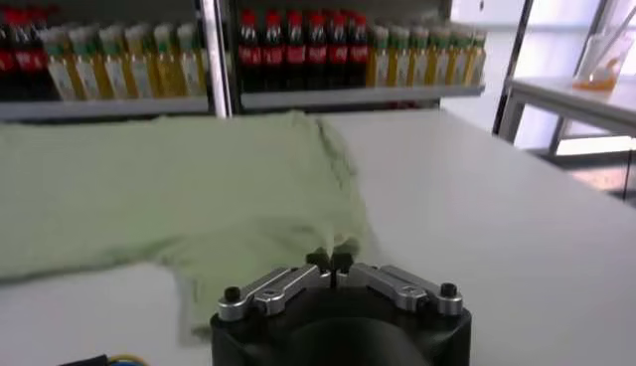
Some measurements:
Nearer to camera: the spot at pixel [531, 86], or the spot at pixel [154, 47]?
Closer: the spot at pixel [154, 47]
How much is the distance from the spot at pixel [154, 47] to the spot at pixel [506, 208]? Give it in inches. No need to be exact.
roughly 36 inches
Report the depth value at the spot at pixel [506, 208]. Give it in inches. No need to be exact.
18 inches or so.
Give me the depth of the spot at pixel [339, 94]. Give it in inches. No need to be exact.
The camera is 39 inches from the spot at pixel [339, 94].
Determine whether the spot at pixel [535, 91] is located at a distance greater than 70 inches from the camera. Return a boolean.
False
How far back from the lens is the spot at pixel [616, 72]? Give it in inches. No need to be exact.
Roughly 36 inches from the viewpoint.
